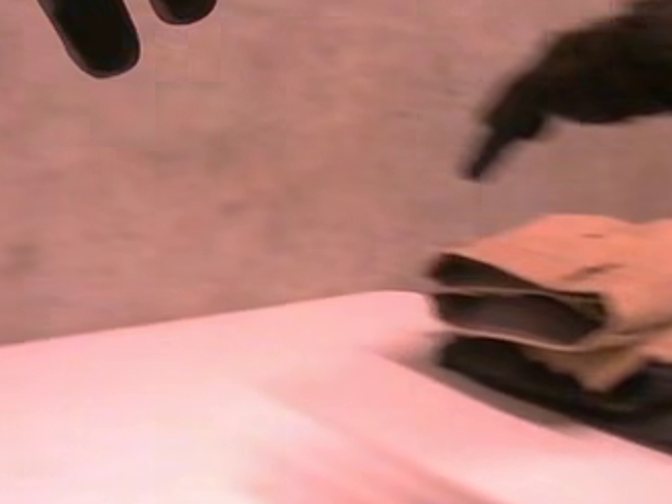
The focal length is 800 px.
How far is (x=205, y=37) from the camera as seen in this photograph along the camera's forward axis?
756 millimetres

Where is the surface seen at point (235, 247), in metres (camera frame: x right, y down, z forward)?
(-0.098, -0.004, 0.816)

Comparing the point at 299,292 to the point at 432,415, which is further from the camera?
the point at 299,292

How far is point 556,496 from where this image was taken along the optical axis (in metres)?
0.420

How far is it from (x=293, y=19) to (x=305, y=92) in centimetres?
7.5

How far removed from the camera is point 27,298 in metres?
0.690

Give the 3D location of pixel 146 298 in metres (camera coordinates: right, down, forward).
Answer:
(-0.173, 0.043, 0.761)

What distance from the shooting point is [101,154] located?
71.2 centimetres

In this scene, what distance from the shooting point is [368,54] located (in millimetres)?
888

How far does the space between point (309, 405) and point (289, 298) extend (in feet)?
1.084

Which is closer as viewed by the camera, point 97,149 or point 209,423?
point 209,423

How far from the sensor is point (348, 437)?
1.625ft

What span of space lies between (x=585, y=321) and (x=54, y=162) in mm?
449

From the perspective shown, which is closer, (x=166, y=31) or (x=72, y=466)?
(x=72, y=466)

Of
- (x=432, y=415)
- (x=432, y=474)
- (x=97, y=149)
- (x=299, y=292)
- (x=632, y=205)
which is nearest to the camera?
(x=432, y=474)

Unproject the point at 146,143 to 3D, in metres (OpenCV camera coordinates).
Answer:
(-0.168, -0.097, 0.737)

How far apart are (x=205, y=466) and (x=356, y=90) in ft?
1.757

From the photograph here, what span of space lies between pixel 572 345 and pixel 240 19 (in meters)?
0.469

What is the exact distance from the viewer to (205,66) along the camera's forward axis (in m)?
0.762

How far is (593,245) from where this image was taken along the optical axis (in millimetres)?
565

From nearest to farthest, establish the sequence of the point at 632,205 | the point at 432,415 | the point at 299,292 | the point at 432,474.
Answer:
the point at 432,474, the point at 432,415, the point at 299,292, the point at 632,205

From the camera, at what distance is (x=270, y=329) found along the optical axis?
0.752 m

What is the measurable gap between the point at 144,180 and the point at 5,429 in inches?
11.78
